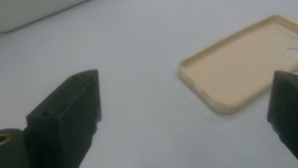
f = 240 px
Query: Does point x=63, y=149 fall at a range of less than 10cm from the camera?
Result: yes
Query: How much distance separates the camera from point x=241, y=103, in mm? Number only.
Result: 221
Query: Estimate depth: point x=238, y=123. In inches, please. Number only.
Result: 8.4
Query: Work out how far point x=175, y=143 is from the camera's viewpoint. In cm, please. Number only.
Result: 20.9
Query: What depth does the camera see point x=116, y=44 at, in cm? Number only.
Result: 31.1
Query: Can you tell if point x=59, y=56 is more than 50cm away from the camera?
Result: no
